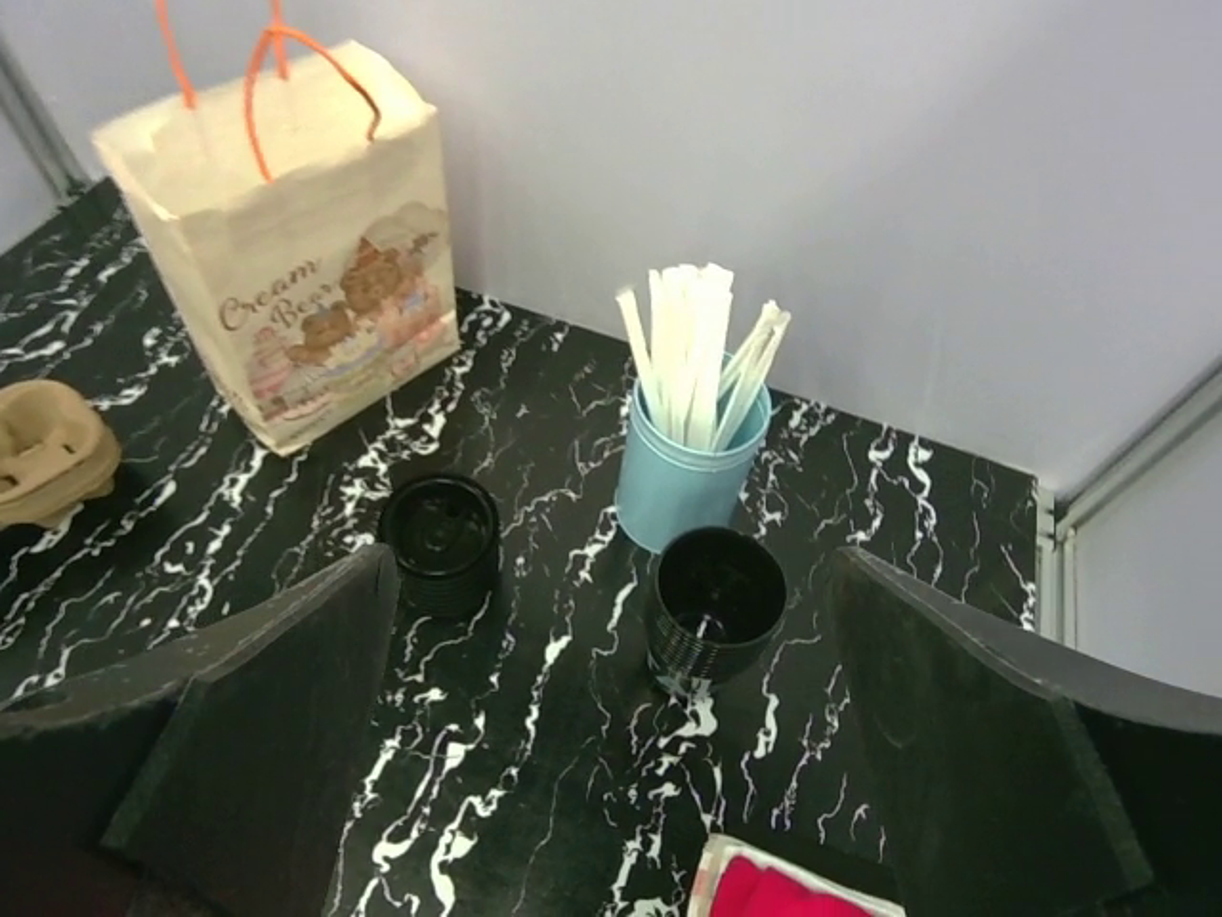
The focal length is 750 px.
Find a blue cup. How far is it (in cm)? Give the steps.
Location: (676, 488)
Edges: (624, 457), (745, 475)
Size in pixels = √((745 - 624)² + (475 - 457)²) = 122 px
Physical size ≈ 9.7 cm
Distance from the camera = focal length · physical size / size in pixels = 750 · 9.7 / 122 = 59.6 cm
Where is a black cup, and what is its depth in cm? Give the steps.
Location: (440, 524)
Edges: (439, 474), (439, 616)
Size in pixels = 616 - 474 = 142 px
Physical size ≈ 11.1 cm
Distance from the camera = focal length · physical size / size in pixels = 750 · 11.1 / 142 = 58.6 cm
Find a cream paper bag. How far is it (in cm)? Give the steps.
Location: (308, 272)
Edges: (234, 82), (400, 383)
Size in pixels = √((400 - 234)² + (383 - 82)²) = 344 px
Physical size ≈ 28.1 cm
Distance from the camera = focal length · physical size / size in pixels = 750 · 28.1 / 344 = 61.3 cm
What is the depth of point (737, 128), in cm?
58.1
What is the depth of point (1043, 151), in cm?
51.8
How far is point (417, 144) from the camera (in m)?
0.557
